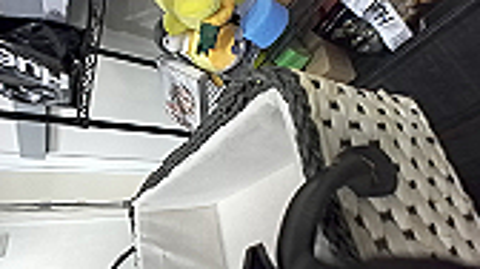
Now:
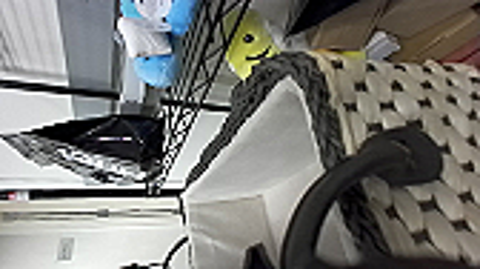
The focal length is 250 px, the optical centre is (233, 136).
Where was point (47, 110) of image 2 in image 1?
out of view
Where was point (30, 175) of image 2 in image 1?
out of view
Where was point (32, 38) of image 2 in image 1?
out of view
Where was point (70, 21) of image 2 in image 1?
out of view
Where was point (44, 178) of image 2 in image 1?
out of view
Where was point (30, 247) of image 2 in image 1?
out of view
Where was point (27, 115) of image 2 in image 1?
out of view
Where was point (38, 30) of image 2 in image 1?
out of view
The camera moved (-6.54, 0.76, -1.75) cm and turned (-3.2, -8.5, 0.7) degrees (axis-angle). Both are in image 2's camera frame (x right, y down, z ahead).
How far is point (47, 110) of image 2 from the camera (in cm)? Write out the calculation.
Same point in image 1: out of view, so can't triangulate
Depth: about 89.3 cm
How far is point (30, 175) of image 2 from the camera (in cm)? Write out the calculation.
Same point in image 1: out of view, so can't triangulate
Depth: about 131.1 cm
